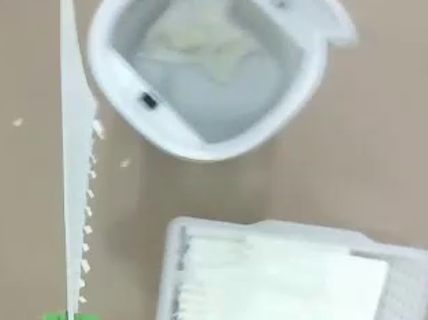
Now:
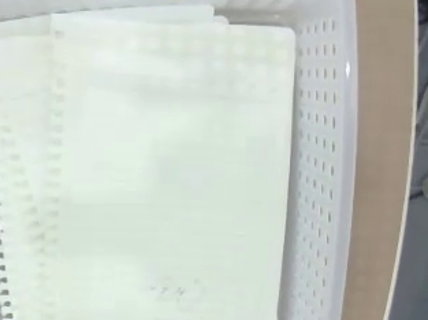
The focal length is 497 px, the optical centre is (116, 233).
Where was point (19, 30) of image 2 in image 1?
[224, 239]
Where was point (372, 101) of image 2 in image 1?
hidden
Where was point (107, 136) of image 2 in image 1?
[261, 315]
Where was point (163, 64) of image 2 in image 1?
[306, 276]
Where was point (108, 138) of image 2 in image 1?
[261, 317]
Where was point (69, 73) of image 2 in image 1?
[248, 272]
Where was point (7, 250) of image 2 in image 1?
out of view
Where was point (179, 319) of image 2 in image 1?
out of view
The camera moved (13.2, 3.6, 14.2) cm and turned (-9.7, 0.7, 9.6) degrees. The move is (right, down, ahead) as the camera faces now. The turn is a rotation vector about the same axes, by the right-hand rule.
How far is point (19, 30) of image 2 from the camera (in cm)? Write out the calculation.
Match in image 1: (224, 239)
Lens distortion: too large to triangulate
Estimated depth ~ 25.9 cm
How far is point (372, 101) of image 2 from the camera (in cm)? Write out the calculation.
Match in image 1: hidden, so can't triangulate
Estimated depth ~ 27.3 cm
